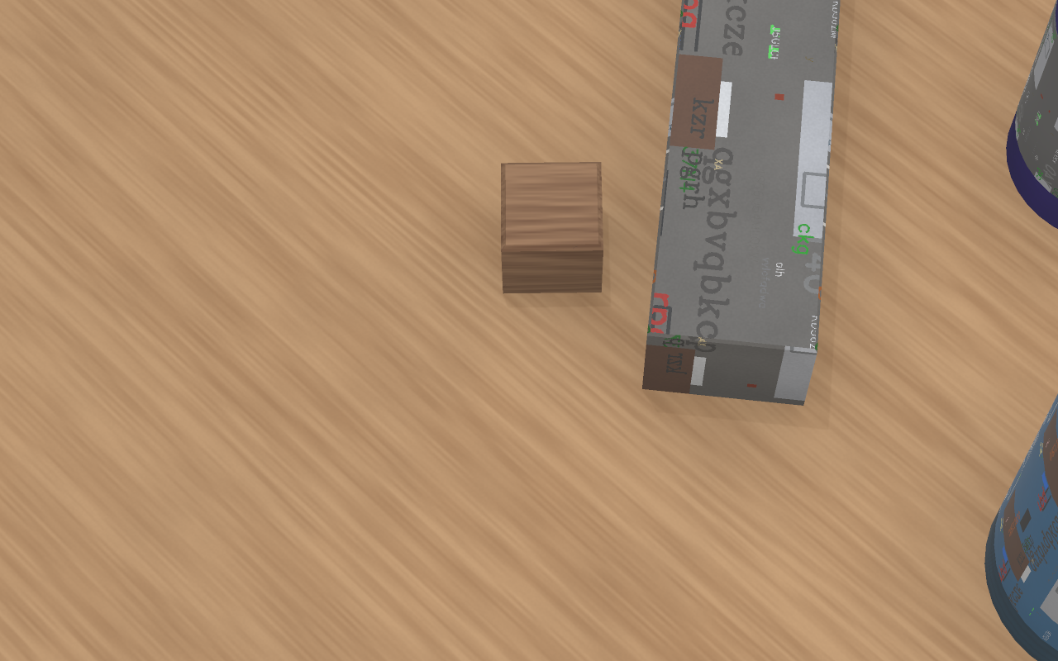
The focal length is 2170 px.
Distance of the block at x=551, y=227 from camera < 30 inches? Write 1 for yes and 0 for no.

1

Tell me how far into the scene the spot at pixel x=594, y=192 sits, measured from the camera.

I'd say 24.7 inches.

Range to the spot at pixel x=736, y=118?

Somewhere near 24.8 inches.

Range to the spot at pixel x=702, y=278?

23.9 inches from the camera.

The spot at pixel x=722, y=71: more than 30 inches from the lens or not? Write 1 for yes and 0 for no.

0

